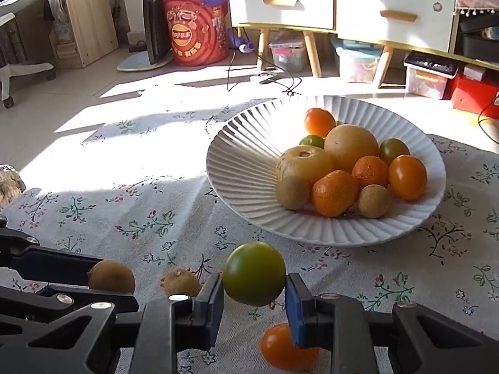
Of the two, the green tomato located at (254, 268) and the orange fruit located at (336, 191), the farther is the orange fruit.
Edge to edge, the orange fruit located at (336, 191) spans 0.038 m.
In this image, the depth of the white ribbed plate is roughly 0.324 m.
